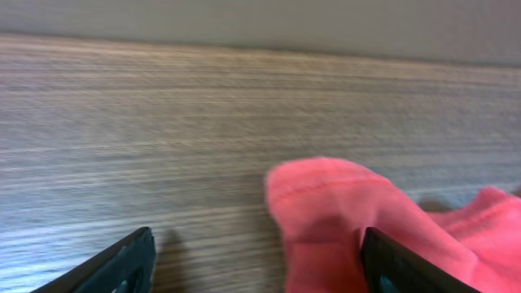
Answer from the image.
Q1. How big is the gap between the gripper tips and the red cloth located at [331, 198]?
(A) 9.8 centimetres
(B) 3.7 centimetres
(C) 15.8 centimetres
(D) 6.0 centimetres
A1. (B)

